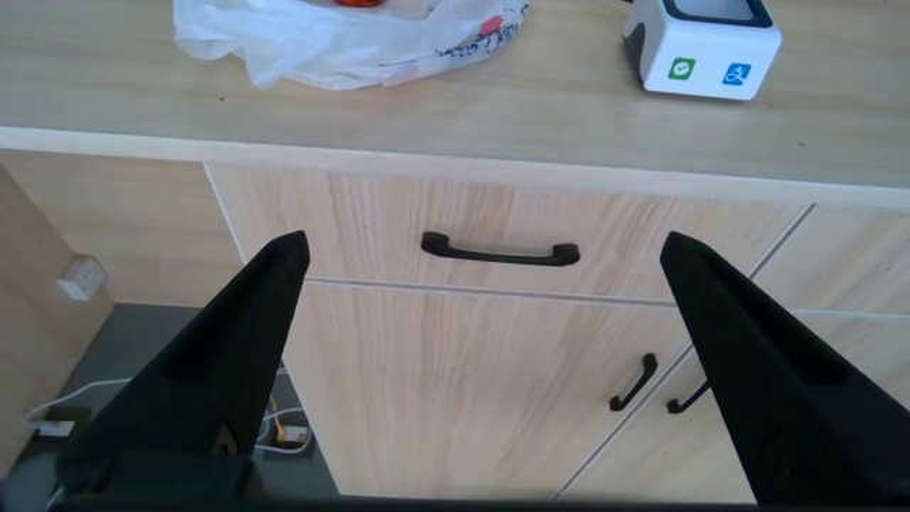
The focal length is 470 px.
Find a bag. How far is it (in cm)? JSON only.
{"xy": [327, 44], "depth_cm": 30.8}
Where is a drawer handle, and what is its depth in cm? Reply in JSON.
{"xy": [434, 243], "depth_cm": 39.1}
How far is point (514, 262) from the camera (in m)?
0.39
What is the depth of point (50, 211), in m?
1.06
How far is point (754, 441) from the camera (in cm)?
9.2
